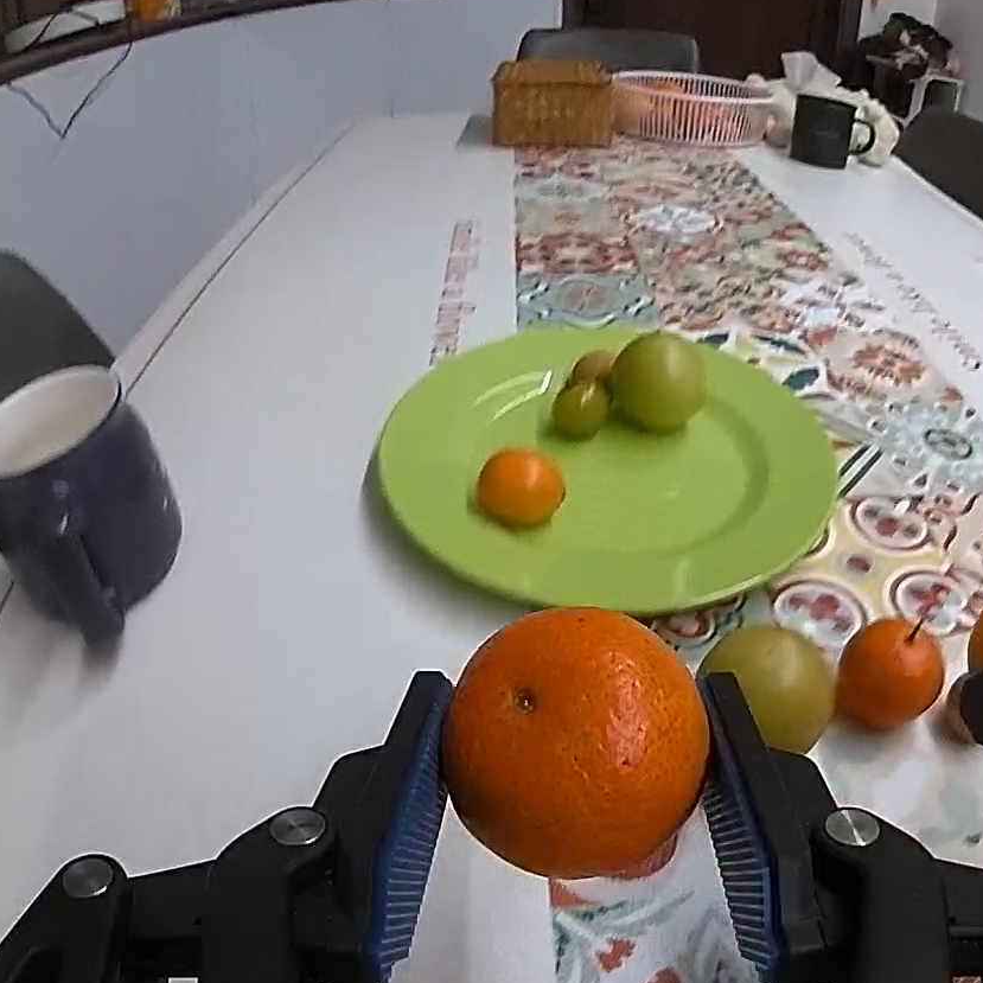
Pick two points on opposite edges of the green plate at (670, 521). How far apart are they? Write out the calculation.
True size ≈ 21.5 cm
Opposite edges: (378, 447), (834, 489)
Size in pixels = √((834 − 378)² + (489 − 447)²) = 458 px
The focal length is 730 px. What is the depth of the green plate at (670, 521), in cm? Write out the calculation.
Depth = focal length × true size ÷ size in pixels = 730 × 21.5 ÷ 458 = 34.3 cm
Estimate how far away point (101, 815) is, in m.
0.209
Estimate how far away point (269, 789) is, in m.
0.227
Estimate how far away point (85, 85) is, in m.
0.921
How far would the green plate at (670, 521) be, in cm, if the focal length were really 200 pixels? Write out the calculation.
Depth = focal length × true size ÷ size in pixels = 200 × 21.5 ÷ 458 = 9.4 cm
